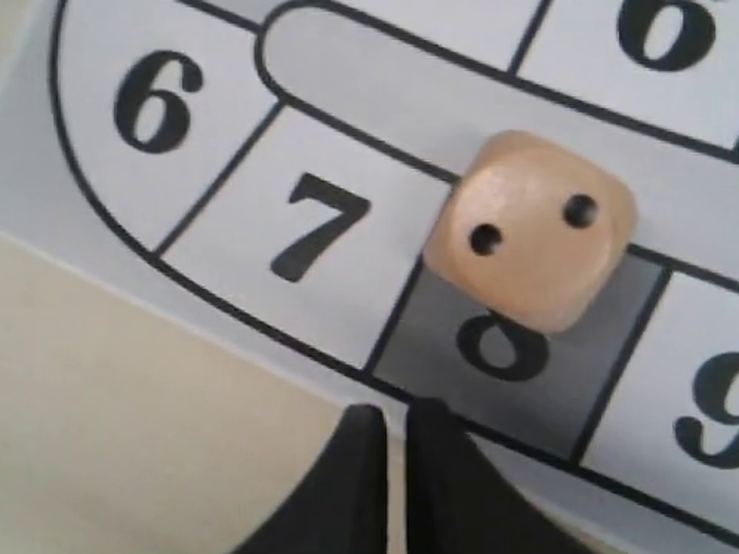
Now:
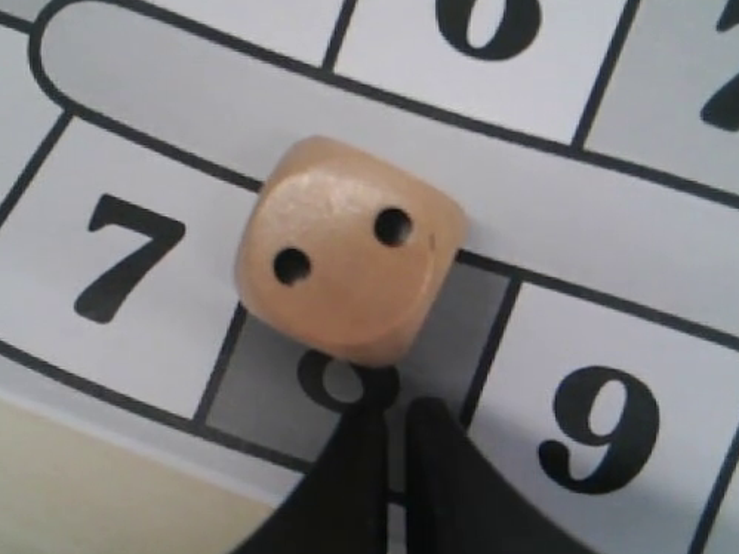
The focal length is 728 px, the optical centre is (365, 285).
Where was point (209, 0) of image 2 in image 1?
[411, 10]
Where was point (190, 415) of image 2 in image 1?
[360, 366]
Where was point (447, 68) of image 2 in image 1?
[624, 77]
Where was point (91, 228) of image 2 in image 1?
[290, 201]
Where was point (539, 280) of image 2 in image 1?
[690, 271]
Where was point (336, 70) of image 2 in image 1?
[521, 75]
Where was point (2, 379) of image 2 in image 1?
[207, 323]
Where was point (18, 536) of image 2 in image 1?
[208, 458]
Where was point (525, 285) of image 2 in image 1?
[675, 274]
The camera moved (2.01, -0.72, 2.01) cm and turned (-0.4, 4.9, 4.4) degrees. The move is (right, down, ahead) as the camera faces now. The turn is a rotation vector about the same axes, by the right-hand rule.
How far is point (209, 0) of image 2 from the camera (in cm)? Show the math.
Same point in image 1: (411, 10)
Lens distortion: small
With the camera's turn undone = (411, 10) rotated by (0.4, -4.9, -4.4) degrees = (327, 4)
Disparity in x = 327 - 209 = 118 px
Pixels from centre = 327 - 365 = -38 px
Depth = (focal length * move right - pixels from centre * move ahead) / disparity = (728 * 2.01 - (-38) * 2.01) / 118 = (1463.28 - (-76.38)) / 118 = 1539.66 / 118 = 13.0 cm
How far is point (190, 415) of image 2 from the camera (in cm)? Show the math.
Same point in image 1: (360, 366)
Lens distortion: small
With the camera's turn undone = (360, 366) rotated by (0.4, -4.9, -4.4) degrees = (304, 364)
Disparity in x = 304 - 190 = 114 px
Pixels from centre = 304 - 365 = -61 px
Depth = (focal length * move right - pixels from centre * move ahead) / disparity = (728 * 2.01 - (-61) * 2.01) / 114 = (1463.28 - (-122.61)) / 114 = 1585.89 / 114 = 13.9 cm
